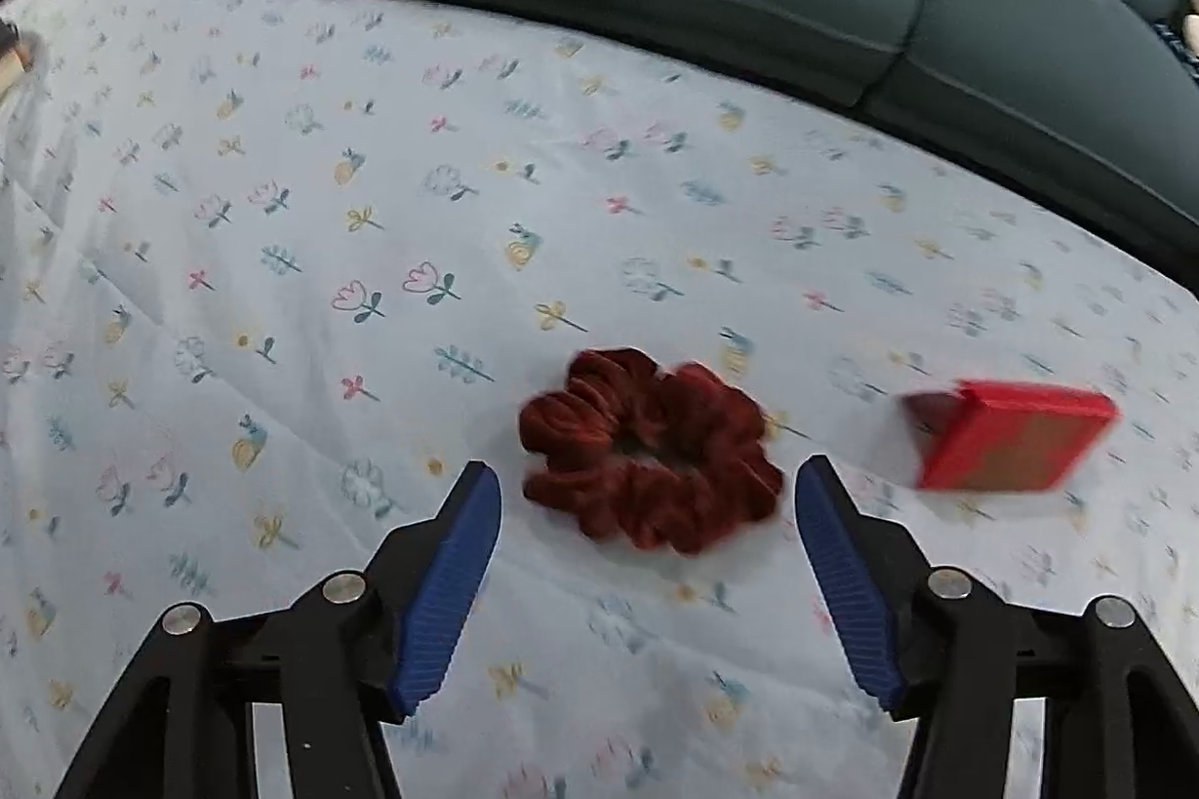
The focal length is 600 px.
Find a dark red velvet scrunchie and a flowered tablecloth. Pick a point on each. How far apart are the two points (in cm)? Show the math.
Dark red velvet scrunchie: pixel (648, 450), depth ≈ 20.1 cm
Flowered tablecloth: pixel (253, 262), depth ≈ 21.9 cm
Offset across the image ≈ 18.3 cm
Depth offset = 21.9 - 20.1 = 1.8 cm
Distance = √(offset across the image² + depth offset²) = √(18.3² + 1.8²) = 18.4 cm
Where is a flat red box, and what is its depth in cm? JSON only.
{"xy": [1014, 438], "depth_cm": 20.3}
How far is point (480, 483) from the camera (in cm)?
11.0
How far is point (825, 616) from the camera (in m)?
0.194
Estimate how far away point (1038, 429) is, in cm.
20.1
